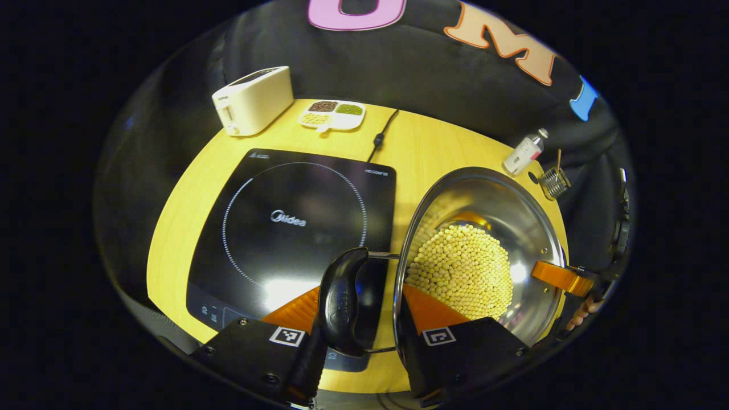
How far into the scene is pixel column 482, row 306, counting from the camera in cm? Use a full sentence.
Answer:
The camera sees pixel column 482, row 306 at a depth of 15.4 centimetres.
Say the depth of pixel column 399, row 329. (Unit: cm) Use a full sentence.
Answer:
From where the picture was taken, pixel column 399, row 329 is about 7.4 centimetres away.
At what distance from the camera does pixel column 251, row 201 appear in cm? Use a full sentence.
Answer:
The z-distance from the camera to pixel column 251, row 201 is 20.9 centimetres.
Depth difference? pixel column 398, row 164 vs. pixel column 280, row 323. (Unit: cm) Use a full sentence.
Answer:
The additional distance from the camera to pixel column 398, row 164, beyond pixel column 280, row 323, is 21.8 centimetres.
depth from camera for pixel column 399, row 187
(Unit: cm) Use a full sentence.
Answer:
From where the picture was taken, pixel column 399, row 187 is about 26.2 centimetres away.
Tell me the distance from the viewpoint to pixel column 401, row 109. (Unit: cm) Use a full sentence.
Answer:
Pixel column 401, row 109 has a depth from the camera of 42.3 centimetres.
